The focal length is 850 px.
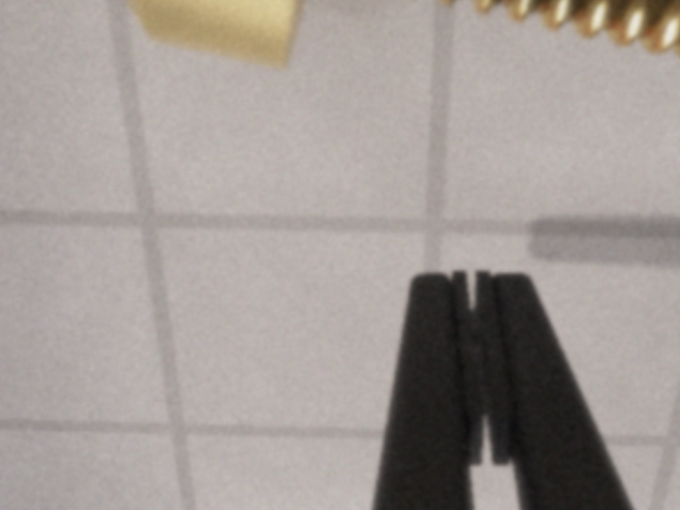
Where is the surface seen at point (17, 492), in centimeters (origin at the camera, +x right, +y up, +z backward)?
(-5.8, -4.2, -15.9)

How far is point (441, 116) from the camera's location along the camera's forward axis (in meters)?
0.112

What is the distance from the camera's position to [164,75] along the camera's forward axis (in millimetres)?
111

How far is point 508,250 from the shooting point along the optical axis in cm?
12.4

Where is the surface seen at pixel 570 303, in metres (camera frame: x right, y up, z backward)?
(0.035, -0.007, -0.128)

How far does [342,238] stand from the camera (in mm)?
124

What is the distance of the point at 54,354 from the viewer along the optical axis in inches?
5.50

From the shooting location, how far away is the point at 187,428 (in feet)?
0.483

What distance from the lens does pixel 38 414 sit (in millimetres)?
147

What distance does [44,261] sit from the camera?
13.0cm

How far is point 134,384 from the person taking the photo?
0.142 meters
